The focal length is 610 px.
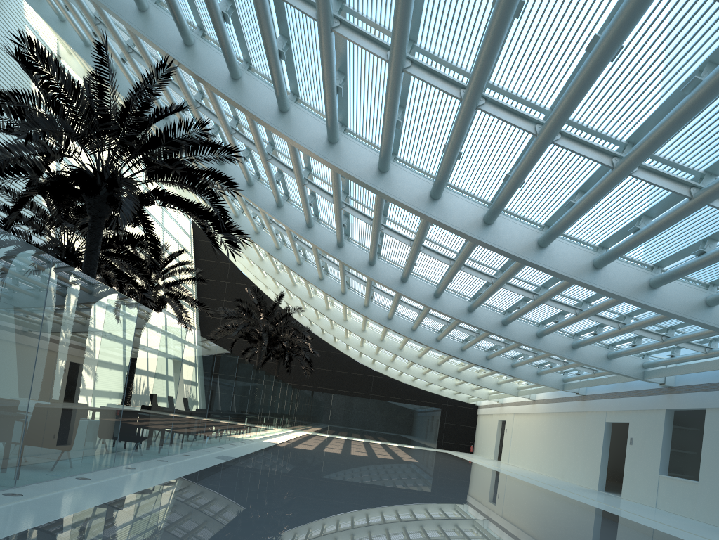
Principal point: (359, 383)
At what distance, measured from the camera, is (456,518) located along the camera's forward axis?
949 centimetres

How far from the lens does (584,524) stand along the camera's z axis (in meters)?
10.9

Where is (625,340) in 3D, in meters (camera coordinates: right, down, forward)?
(6.61, -1.08, 15.23)

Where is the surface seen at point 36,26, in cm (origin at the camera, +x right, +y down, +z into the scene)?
(-1106, -1224, 2098)

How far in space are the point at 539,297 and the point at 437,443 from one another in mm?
28454

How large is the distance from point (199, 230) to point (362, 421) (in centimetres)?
1687

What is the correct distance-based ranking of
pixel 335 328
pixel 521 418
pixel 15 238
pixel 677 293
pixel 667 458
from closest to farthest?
pixel 15 238 < pixel 677 293 < pixel 667 458 < pixel 521 418 < pixel 335 328

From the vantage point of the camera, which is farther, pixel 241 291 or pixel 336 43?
pixel 241 291

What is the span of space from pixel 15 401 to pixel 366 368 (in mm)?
34467

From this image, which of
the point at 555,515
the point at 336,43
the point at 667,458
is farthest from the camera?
the point at 667,458

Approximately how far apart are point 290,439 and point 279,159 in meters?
16.0

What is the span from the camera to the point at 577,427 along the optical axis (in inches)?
888

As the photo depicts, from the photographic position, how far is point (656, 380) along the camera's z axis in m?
16.0

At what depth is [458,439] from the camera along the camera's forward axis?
40619mm

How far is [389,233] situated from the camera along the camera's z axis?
43.1ft

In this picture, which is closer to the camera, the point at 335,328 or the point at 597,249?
the point at 597,249

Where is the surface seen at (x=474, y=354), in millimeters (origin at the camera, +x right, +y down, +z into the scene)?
(4139, -1082, 22073)

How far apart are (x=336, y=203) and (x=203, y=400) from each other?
18.7 ft

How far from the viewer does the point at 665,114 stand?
20.7ft

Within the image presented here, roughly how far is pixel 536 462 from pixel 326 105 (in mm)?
21160

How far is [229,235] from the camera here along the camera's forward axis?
10.4m

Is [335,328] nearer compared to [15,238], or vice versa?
[15,238]

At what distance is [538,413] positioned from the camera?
27.6m
